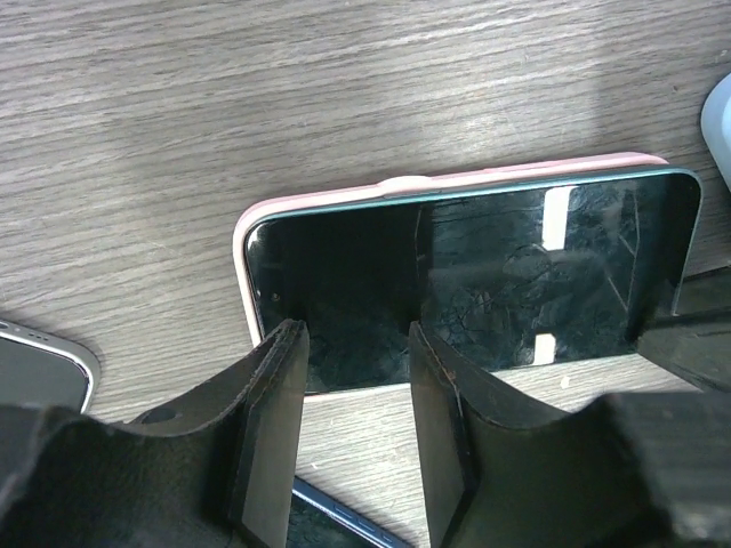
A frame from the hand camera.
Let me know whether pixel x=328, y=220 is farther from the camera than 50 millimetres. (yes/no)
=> yes
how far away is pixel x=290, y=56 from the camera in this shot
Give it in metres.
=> roughly 0.131 metres
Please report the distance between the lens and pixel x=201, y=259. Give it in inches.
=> roughly 5.9 inches
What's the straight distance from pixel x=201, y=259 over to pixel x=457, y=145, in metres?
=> roughly 0.093 metres
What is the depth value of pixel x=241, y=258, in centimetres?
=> roughly 13.8 centimetres
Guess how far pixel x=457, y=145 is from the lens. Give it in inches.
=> roughly 5.8 inches
